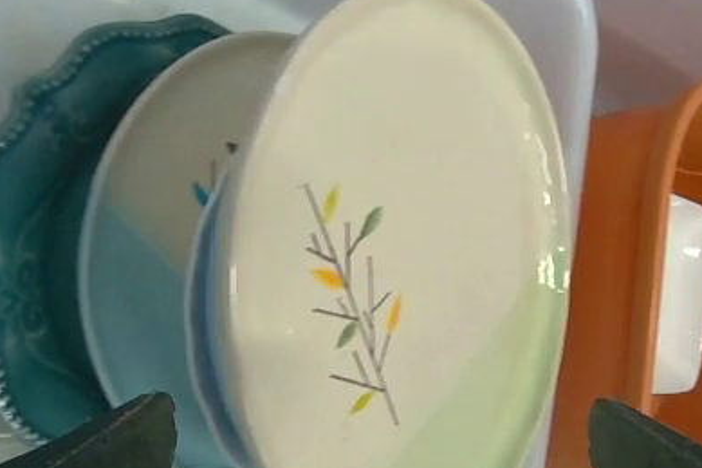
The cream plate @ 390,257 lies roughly 0.100 metres from the fingertips.
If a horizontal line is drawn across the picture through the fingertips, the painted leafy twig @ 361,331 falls above it.
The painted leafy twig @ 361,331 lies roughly 0.085 metres from the fingertips.
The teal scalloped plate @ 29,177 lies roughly 0.174 metres from the fingertips.
